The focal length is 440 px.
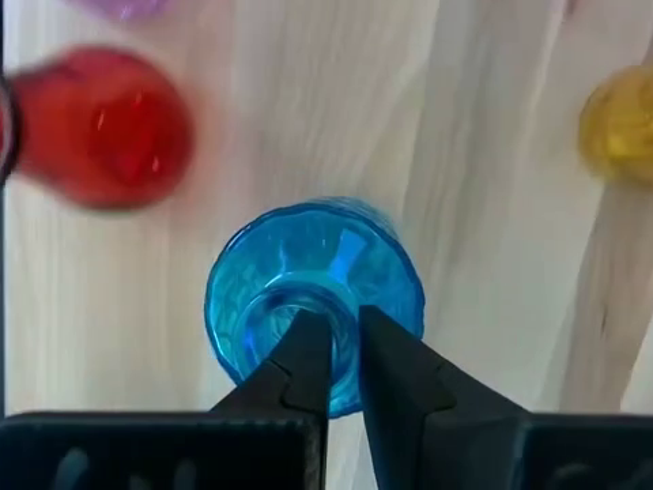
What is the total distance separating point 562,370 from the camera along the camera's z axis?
10.00 inches

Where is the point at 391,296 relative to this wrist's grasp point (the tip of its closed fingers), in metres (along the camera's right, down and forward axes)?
(0.011, -0.007, 0.003)

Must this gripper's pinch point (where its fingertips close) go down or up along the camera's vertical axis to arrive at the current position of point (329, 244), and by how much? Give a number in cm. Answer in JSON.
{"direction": "up", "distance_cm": 2.0}

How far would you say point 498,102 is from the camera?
0.759 ft

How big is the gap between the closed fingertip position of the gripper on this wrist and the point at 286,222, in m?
0.03

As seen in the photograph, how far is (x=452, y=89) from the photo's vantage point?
0.760 feet

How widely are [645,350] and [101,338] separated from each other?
29.5 centimetres

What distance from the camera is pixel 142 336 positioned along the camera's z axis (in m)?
0.22

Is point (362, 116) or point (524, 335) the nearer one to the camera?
point (362, 116)

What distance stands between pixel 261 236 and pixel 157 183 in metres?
0.08

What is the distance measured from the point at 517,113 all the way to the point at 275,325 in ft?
0.62

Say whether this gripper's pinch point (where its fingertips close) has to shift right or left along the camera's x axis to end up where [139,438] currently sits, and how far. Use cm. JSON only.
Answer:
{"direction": "left", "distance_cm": 2.0}

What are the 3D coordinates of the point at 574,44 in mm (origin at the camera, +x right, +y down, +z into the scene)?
(124, -100, 224)

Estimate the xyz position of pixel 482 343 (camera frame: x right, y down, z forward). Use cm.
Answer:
(8.9, 5.6, 25.5)

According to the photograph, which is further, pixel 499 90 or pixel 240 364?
pixel 499 90

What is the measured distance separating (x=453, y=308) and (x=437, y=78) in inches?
4.91

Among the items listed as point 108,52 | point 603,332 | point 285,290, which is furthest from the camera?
point 603,332

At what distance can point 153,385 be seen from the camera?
0.745 feet

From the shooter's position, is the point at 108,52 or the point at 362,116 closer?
the point at 108,52

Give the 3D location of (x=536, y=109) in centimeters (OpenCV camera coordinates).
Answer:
(10.8, -7.0, 23.1)

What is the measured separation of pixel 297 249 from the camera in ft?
0.37

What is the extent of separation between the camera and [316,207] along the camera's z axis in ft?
0.38

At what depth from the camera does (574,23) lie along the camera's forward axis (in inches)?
8.77

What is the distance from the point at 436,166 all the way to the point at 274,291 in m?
0.16

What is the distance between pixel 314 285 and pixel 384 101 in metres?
0.12

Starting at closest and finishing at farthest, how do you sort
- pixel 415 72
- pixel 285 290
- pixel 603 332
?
pixel 285 290 → pixel 415 72 → pixel 603 332

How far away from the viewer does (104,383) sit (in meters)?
0.23
